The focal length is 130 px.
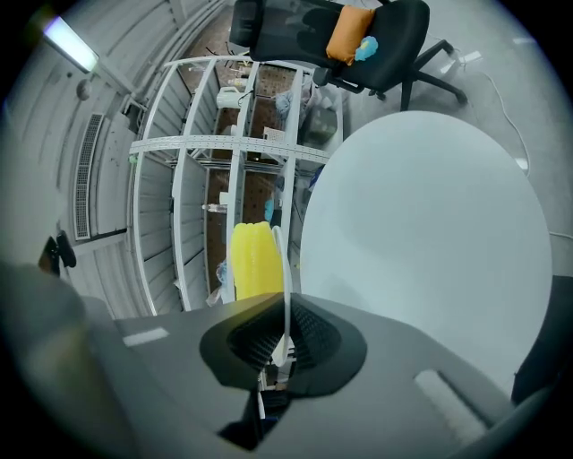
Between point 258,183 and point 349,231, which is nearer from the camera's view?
point 349,231

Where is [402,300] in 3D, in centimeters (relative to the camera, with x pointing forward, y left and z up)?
(11.4, -12.8, -8.3)

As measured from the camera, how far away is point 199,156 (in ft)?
3.913

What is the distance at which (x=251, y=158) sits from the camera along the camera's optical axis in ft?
4.449

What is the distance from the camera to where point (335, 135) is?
39.60 inches

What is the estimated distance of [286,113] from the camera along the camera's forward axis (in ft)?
3.379

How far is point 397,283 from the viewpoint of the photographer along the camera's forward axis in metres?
0.126

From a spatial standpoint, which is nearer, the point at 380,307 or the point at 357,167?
the point at 380,307

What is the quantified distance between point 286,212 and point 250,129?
114.0cm

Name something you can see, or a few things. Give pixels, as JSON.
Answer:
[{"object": "table", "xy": [420, 223]}, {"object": "corn", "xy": [254, 259]}]

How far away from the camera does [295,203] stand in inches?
58.15

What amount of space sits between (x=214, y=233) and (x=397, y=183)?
1646 mm

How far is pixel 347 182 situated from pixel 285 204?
79.6 centimetres

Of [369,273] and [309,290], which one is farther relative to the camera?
[309,290]

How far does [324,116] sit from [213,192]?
1.327 meters

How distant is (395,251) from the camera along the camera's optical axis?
13.3 cm

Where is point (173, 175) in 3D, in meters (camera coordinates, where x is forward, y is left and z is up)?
(1.183, 1.285, 0.575)

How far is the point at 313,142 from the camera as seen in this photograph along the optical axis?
1.166 metres
